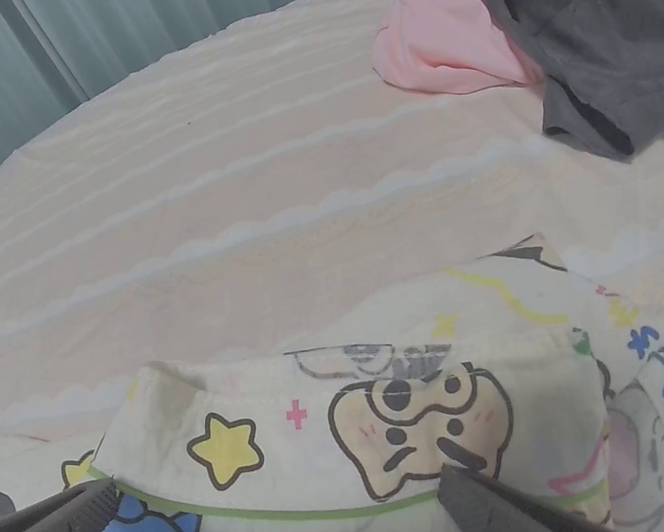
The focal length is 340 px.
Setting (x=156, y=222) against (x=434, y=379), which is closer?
(x=434, y=379)

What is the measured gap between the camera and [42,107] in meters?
1.063

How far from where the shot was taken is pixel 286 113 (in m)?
0.271

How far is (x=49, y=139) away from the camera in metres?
0.686

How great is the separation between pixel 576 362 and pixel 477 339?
2.7cm

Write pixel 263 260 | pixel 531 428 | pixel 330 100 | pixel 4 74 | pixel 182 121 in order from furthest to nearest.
1. pixel 4 74
2. pixel 182 121
3. pixel 330 100
4. pixel 263 260
5. pixel 531 428

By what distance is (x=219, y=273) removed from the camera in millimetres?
159

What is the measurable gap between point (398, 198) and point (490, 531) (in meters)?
0.139

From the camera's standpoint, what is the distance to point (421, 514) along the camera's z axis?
0.236 feet

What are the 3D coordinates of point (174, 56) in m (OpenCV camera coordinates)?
(-0.399, -0.581, 0.798)

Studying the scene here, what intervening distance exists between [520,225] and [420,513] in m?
0.116

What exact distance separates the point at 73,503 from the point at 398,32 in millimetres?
327

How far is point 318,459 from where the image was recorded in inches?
3.28

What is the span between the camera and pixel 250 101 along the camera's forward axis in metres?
0.319

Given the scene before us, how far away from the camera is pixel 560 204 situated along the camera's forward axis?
142 millimetres

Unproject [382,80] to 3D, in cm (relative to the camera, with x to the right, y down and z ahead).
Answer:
(4.5, -15.2, 27.2)

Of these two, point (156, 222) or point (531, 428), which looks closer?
point (531, 428)

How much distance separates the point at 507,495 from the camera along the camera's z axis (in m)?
0.060

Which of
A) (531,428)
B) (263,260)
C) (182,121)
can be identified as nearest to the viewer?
(531,428)

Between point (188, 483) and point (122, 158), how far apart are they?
1.198ft

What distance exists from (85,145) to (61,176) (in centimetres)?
9.5

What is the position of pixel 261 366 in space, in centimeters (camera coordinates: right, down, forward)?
(-2.1, 3.0, 9.9)

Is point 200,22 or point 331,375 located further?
point 200,22
